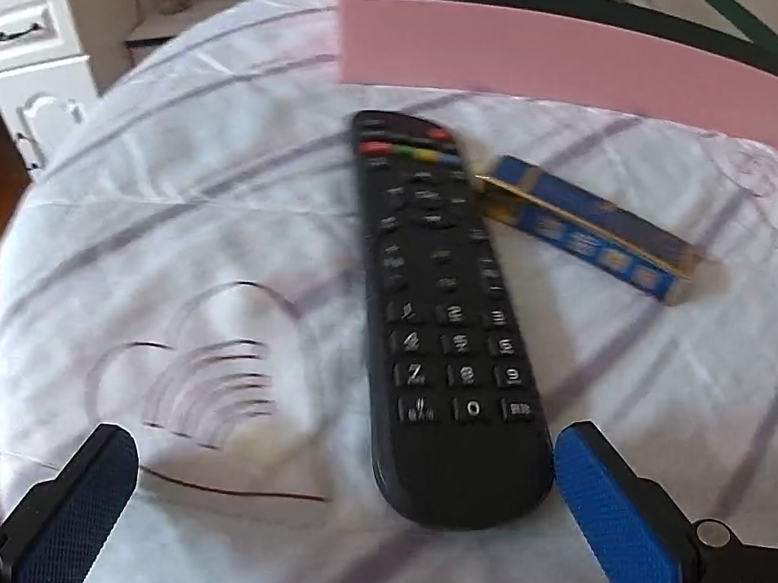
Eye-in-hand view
breadth of the remote ... 39 mm
Distance (the white desk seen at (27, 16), the remote seen at (439, 310)) ... 995 mm
estimated depth of the white desk ... 718 mm
